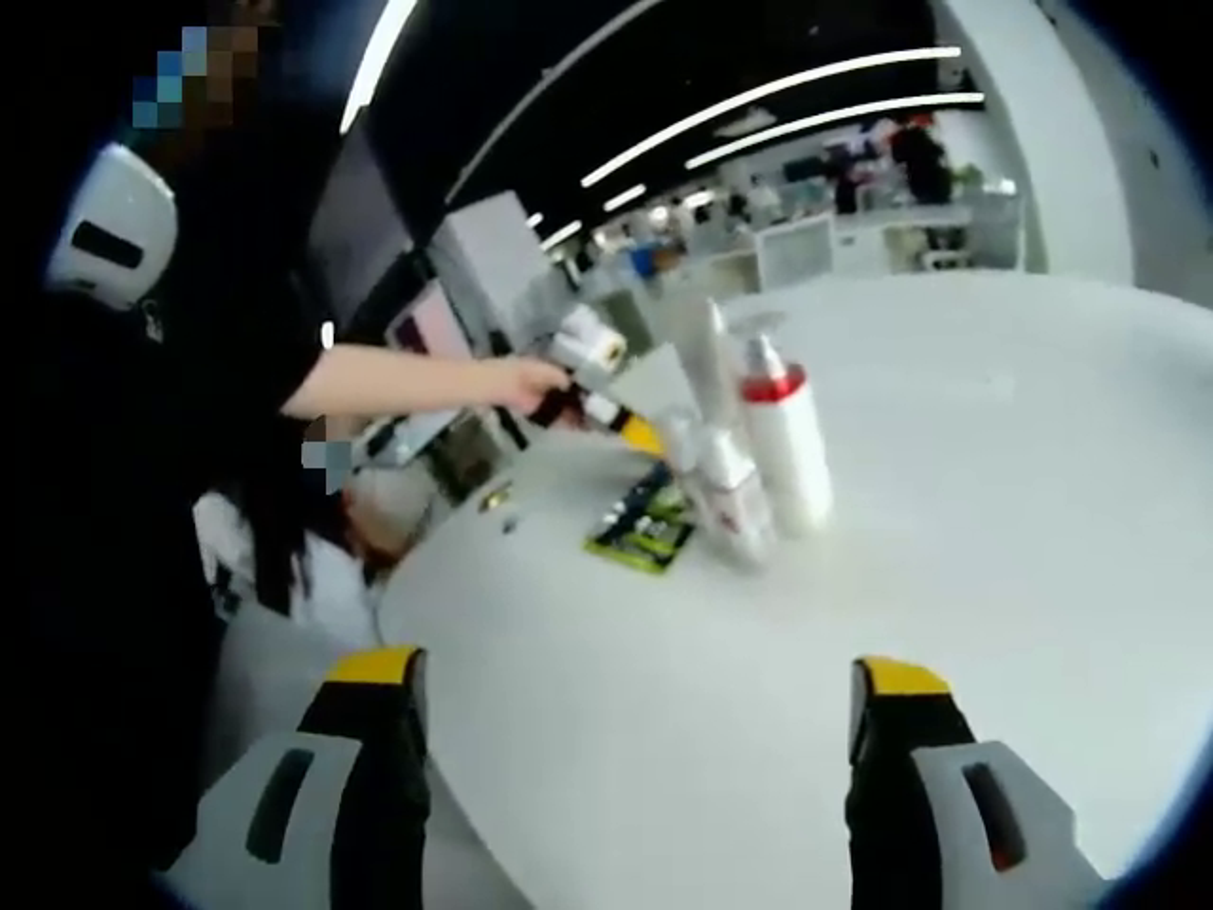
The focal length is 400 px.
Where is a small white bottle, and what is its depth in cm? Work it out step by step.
Pixel: (734, 493)
Edges: (708, 501), (762, 490)
Size in pixels = √((762 - 708)² + (501 - 490)²) = 55 px
Actual size ≈ 3.7 cm
Depth = focal length · actual size / size in pixels = 400 · 3.7 / 55 = 26.9 cm
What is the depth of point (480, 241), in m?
3.926
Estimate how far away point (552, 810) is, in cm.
18.5
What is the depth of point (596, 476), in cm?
52.9
